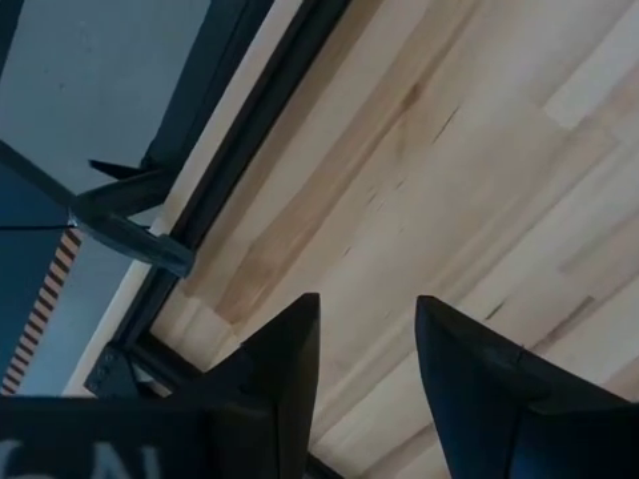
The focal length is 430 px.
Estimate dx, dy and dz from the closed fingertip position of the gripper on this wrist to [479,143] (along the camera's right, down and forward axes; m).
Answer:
(0.087, -0.081, 0.160)

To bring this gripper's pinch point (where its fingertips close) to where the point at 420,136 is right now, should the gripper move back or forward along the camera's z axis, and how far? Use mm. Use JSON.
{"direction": "forward", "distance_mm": 169}

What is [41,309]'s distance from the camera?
165.4 centimetres

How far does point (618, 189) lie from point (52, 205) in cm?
163.2

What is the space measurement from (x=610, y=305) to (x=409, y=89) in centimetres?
19.5

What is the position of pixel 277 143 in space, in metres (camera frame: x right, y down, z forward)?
(-0.029, -0.068, 0.304)

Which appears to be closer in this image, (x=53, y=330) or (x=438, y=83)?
(x=438, y=83)

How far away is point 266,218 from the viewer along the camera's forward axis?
32.4 centimetres

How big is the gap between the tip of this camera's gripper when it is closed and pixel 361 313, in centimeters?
22.2

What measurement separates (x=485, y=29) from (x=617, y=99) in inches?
3.40

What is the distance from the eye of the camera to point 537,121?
257 millimetres

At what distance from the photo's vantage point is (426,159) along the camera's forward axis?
0.921 ft

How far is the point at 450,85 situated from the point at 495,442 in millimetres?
241

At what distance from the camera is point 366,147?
0.29 metres

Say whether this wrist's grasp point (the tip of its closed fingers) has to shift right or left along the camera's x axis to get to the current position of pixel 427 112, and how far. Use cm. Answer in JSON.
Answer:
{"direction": "right", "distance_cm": 5.5}

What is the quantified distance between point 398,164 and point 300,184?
0.233 ft

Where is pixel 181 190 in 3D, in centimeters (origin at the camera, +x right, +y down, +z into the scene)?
(-10.1, -3.6, 32.2)

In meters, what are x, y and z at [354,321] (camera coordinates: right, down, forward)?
(0.027, 0.063, 0.331)

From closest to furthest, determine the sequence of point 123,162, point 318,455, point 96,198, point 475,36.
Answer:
1. point 475,36
2. point 96,198
3. point 318,455
4. point 123,162

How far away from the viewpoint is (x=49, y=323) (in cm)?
167.0

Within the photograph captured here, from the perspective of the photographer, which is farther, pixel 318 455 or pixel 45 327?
pixel 45 327

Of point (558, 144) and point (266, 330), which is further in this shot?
point (558, 144)

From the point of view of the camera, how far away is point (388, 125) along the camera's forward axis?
28.1cm

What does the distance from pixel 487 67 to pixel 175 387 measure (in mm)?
348

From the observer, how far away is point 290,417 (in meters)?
0.07

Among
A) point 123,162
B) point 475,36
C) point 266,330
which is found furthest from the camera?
point 123,162

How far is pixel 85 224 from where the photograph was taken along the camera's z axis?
12.42 inches
